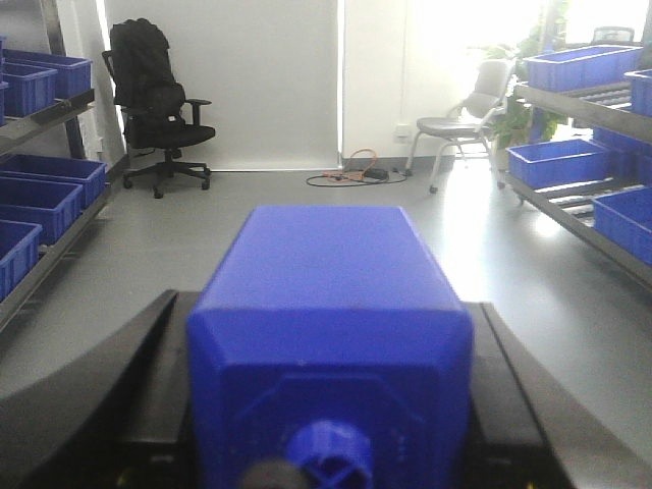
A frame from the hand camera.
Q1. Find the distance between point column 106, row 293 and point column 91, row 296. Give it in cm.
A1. 5.9 cm

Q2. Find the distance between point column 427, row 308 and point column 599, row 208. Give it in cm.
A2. 222.1 cm

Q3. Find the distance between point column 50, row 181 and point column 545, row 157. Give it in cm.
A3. 245.4 cm

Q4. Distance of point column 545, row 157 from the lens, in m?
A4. 2.681 m

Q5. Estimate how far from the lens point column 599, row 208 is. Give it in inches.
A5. 78.8 in

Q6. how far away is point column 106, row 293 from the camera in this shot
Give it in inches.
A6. 83.7 in

